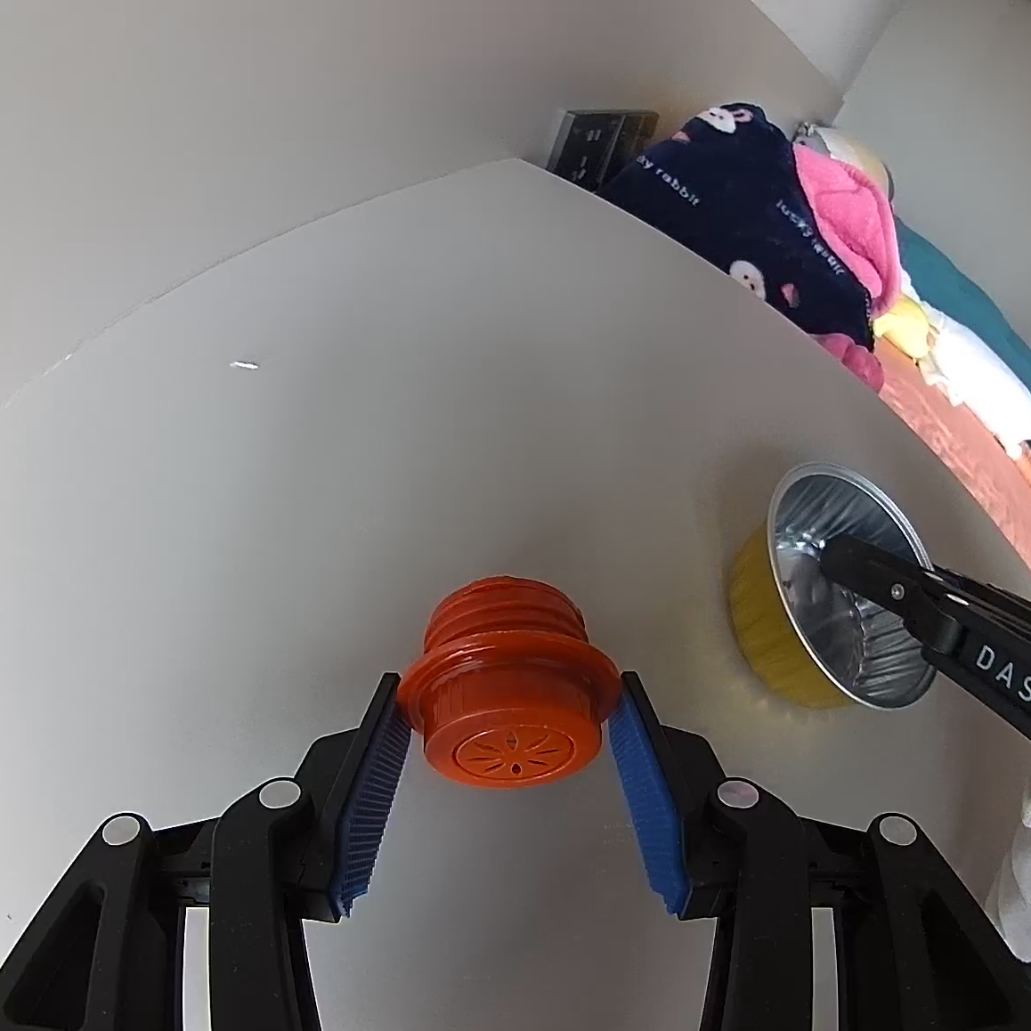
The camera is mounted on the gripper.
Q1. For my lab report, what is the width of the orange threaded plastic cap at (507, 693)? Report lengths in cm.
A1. about 3.6 centimetres

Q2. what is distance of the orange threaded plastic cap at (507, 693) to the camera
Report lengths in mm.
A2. about 94 millimetres

